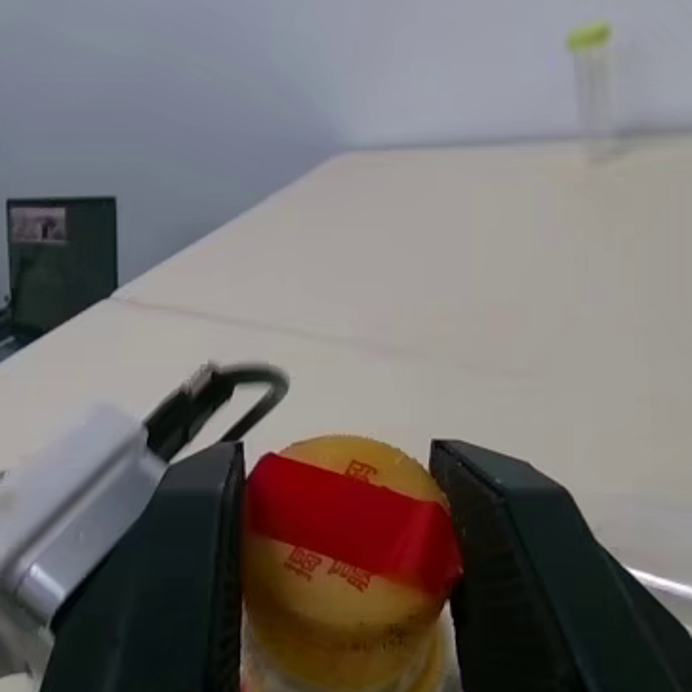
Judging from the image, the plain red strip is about 26 millimetres long.
